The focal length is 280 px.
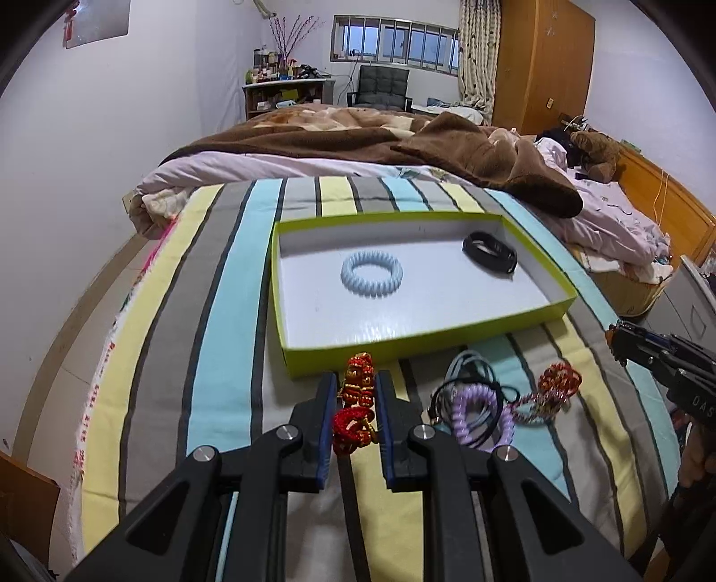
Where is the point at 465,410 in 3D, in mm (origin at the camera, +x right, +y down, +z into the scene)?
(75, 68, 165)

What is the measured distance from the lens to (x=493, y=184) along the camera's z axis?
542 mm

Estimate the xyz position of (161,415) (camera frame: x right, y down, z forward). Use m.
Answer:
(-0.132, 0.074, 0.145)

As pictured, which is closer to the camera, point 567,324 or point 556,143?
point 567,324

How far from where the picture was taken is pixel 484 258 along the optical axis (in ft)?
0.882

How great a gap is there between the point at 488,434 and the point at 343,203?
311 millimetres

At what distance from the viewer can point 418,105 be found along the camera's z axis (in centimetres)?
203.0

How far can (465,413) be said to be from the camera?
0.519 ft

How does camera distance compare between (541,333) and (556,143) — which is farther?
(556,143)

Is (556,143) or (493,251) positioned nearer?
(493,251)

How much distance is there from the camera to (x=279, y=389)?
0.171m

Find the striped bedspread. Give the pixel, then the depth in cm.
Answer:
[224, 358], 18.3 cm

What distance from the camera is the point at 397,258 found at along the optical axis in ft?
0.888

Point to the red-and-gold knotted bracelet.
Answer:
(356, 405)

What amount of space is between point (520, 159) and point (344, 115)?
0.825 metres

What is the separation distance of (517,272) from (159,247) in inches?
16.90

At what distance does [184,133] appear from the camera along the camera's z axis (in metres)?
1.204

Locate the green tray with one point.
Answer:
(448,338)

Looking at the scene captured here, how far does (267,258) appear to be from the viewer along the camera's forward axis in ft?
0.864

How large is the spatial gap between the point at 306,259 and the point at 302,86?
2.518m
